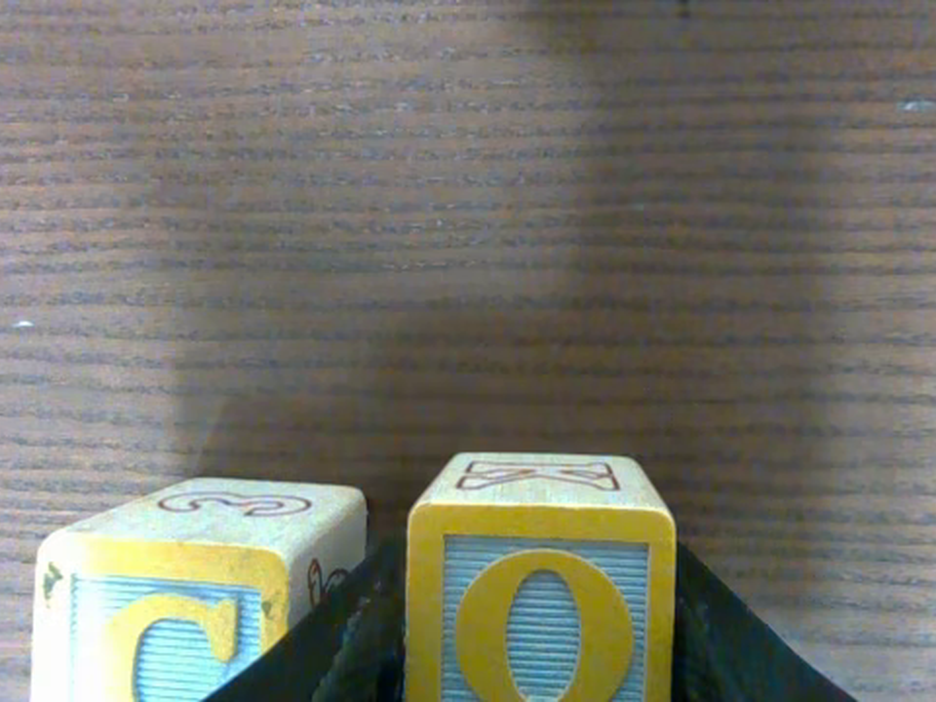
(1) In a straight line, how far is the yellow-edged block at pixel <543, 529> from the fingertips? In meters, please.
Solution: 0.028 meters
